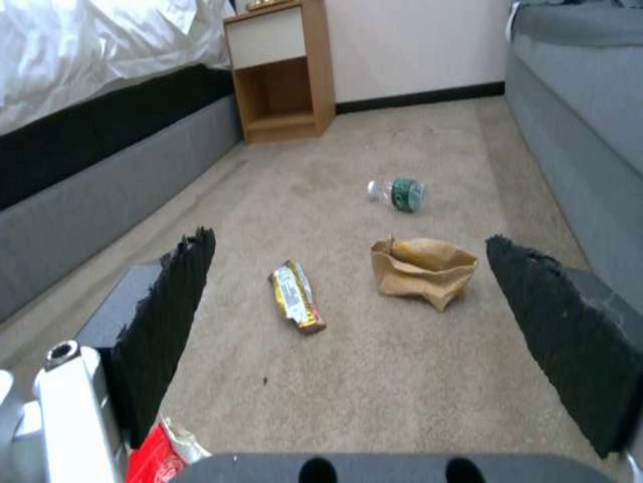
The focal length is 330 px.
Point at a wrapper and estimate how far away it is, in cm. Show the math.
Pixel: (297, 296)
Edges: (277, 305), (312, 292)
Apparent size = sqrt((312 - 277)^2 + (305 - 292)^2) = 37 px
Physical size: about 7.2 cm
Depth = focal length * physical size / apparent size = 330 * 7.2 / 37 = 64.2 cm
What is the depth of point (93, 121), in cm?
100.6
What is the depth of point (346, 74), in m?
1.72
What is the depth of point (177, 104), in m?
1.34
